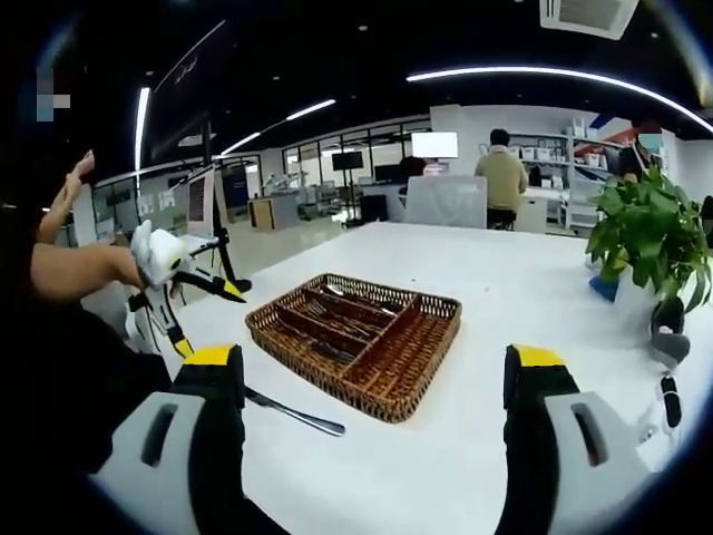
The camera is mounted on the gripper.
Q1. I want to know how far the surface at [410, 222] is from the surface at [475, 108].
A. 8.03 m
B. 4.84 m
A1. B

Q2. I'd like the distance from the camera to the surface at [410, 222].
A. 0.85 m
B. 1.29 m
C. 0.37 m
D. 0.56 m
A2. B

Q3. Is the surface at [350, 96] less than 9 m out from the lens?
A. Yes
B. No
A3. A

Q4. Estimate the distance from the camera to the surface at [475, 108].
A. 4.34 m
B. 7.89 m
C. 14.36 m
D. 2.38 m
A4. A

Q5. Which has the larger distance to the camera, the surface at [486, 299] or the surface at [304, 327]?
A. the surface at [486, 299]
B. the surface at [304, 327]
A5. A

